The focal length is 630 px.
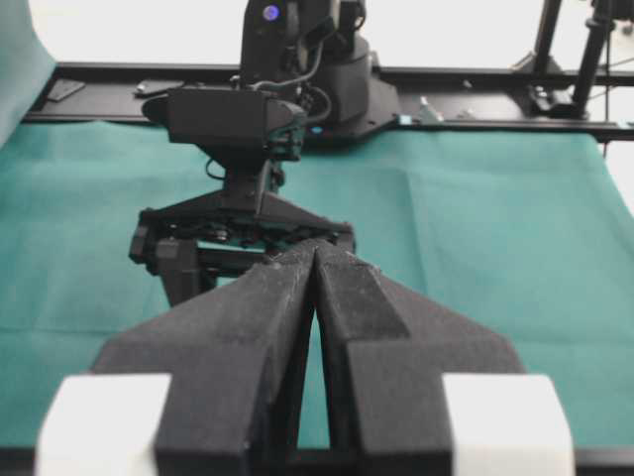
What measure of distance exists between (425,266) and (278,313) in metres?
0.458

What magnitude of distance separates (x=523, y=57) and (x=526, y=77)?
0.042m

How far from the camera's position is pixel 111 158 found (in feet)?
2.108

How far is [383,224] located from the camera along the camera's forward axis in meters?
0.563

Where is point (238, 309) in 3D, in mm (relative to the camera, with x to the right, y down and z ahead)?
(-8, 9, 74)

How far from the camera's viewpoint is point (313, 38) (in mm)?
487

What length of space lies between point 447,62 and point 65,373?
64.5cm

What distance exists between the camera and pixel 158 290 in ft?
1.628

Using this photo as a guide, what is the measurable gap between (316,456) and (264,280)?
3.4 cm

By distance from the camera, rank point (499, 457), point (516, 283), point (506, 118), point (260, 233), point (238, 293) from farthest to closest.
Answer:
point (506, 118), point (516, 283), point (260, 233), point (238, 293), point (499, 457)

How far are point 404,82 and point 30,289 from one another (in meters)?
0.507

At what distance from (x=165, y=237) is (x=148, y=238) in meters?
0.013

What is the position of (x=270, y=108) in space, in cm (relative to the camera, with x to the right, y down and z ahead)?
(-1.7, -6.2, 31.3)

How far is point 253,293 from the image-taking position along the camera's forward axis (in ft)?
0.270

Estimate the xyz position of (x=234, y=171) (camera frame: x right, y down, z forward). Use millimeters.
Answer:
(-38, -34, 339)

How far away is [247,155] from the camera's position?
0.324 m

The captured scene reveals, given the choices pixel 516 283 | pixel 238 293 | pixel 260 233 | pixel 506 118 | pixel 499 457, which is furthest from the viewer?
pixel 506 118

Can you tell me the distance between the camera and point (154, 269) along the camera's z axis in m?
0.350

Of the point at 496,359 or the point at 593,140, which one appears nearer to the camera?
the point at 496,359

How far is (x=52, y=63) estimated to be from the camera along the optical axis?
74.1 centimetres

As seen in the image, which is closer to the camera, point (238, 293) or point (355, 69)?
point (238, 293)

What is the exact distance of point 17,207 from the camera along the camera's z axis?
0.574m

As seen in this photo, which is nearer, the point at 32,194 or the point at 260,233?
the point at 260,233
